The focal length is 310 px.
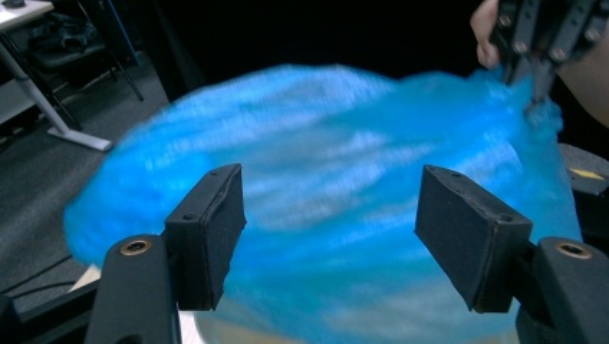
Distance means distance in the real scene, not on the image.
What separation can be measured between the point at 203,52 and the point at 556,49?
5.512 ft

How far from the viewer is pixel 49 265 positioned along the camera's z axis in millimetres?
1271

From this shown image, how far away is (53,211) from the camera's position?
4.855 ft

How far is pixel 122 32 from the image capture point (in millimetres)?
2195

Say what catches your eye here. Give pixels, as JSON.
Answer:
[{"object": "bag", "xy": [323, 187]}]

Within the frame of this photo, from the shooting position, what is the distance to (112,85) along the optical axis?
7.683ft

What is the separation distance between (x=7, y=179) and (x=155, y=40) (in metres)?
1.11

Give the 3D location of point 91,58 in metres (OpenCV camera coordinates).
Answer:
(-1.293, -0.694, 1.875)

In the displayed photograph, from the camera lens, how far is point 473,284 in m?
0.07

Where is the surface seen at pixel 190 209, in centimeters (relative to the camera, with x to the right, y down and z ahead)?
(-2.7, 0.9, 7.5)

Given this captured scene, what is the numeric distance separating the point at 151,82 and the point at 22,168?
981 millimetres

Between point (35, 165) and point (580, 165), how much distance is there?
270.2cm

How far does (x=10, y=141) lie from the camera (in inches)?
75.37

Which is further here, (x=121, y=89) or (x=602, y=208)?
(x=121, y=89)

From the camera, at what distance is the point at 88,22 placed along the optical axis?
188.7 cm

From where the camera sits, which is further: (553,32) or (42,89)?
(42,89)

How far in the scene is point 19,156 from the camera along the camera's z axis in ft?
5.91

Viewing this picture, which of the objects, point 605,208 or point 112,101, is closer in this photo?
point 605,208
